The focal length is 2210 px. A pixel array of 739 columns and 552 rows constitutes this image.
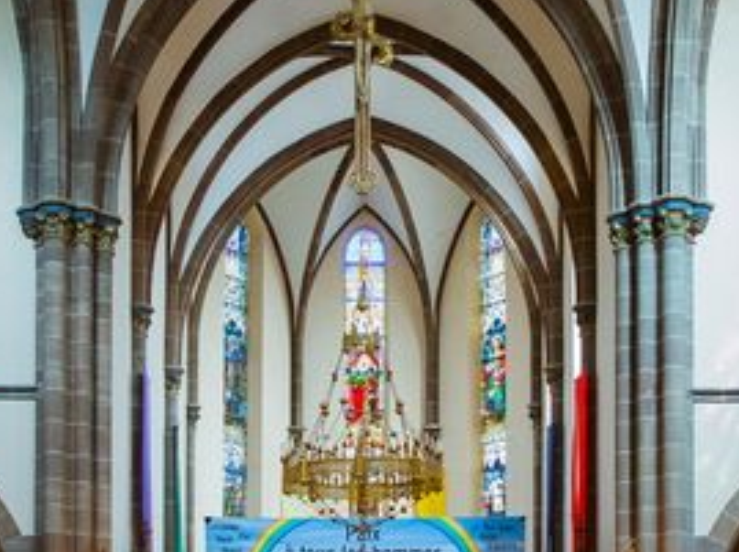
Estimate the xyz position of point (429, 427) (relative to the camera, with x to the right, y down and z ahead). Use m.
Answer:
(1.11, 2.78, 40.74)

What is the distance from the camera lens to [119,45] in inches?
1017

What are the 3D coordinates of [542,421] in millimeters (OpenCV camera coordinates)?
(2908, 2446, 37186)

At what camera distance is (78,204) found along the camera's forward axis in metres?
25.6

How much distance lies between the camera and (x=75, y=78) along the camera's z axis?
25.3 meters

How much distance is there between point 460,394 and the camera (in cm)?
4248

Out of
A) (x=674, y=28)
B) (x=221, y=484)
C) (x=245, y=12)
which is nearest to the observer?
(x=674, y=28)

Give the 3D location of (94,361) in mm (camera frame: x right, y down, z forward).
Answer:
(-3232, 1002, 26113)

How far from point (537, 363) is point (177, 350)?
6547 mm

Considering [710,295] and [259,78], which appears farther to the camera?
[259,78]

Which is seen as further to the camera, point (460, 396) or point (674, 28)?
point (460, 396)

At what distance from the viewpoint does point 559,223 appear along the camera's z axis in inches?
1320

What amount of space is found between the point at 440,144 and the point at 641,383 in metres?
12.3

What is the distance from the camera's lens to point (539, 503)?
36.5 meters

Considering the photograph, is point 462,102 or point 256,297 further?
point 256,297

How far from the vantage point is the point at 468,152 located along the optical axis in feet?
119

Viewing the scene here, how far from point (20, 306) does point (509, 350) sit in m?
16.1

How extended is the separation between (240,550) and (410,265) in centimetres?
1184

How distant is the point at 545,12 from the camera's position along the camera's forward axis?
27.1m

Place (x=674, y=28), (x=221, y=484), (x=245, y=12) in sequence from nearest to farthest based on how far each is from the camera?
(x=674, y=28)
(x=245, y=12)
(x=221, y=484)

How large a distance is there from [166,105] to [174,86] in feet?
0.94

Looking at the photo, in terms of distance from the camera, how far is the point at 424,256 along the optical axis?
140 feet

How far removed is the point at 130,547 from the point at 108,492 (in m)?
3.11
